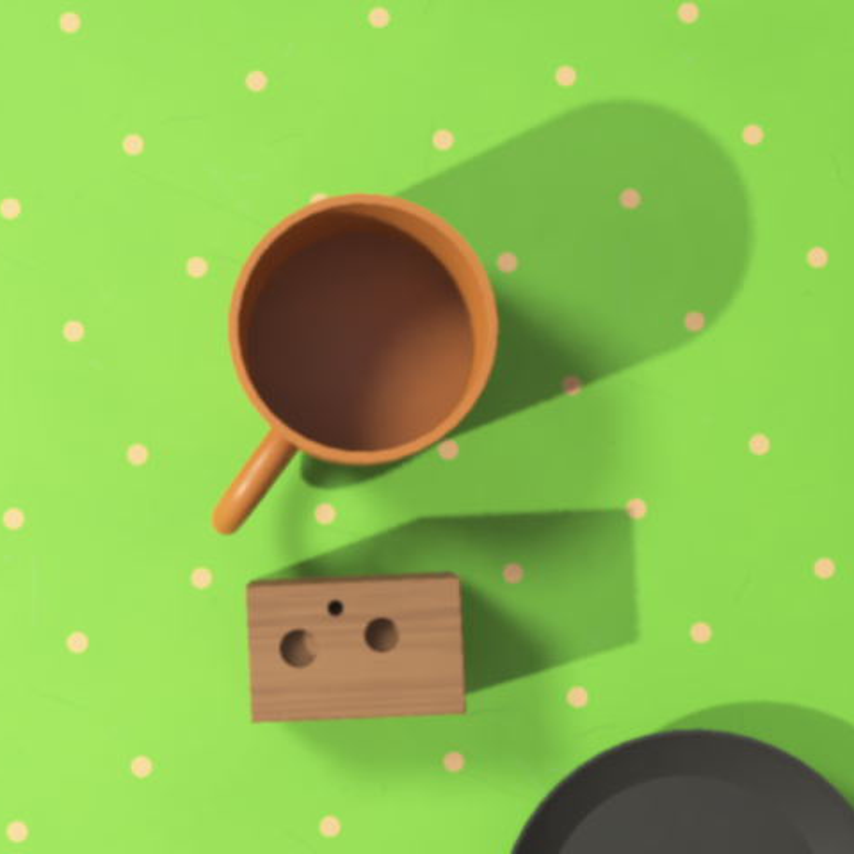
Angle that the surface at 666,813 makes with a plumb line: 90°
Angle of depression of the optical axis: 87°
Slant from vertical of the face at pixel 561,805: 42°
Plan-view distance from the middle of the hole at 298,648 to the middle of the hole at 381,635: 1 in
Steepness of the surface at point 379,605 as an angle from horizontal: 0°
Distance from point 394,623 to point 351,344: 4 in
